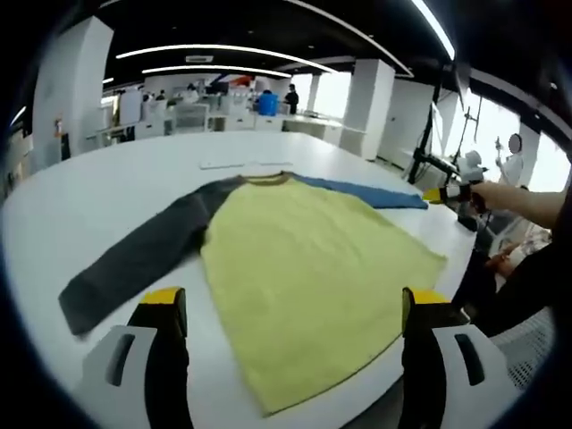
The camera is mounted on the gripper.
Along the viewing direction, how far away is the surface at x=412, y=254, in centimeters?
28.4 centimeters
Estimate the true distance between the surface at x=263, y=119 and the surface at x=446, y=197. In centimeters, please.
240.0 centimeters
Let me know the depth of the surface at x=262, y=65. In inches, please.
195.2 inches
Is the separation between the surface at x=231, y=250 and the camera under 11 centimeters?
Nope
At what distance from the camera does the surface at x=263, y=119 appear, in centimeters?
227.5 centimeters
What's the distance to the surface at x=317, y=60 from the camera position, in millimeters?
4001 millimeters
